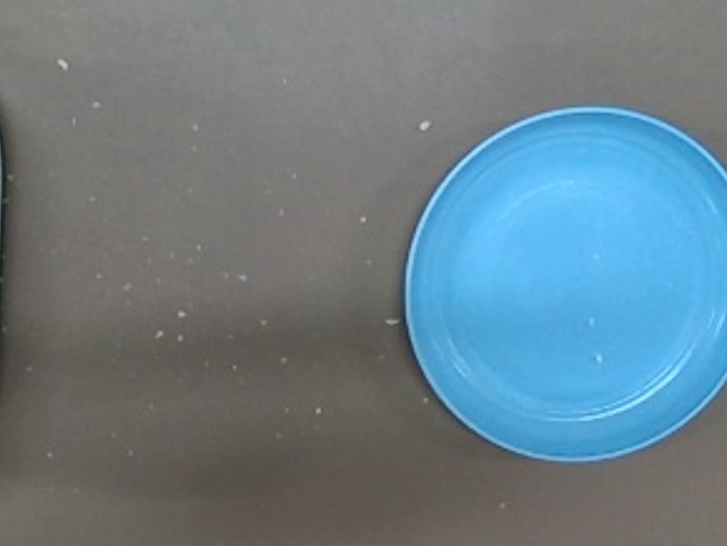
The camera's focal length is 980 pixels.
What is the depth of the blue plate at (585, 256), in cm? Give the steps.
True span ≈ 19.9 cm
Edge pixels: (582, 108), (582, 459)
Span in pixels = 459 − 108 = 351 px
Depth = focal length × true span ÷ span in pixels = 980 × 19.9 ÷ 351 = 55.6 cm
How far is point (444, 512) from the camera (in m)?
0.59
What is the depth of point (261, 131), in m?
0.53
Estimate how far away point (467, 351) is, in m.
0.56
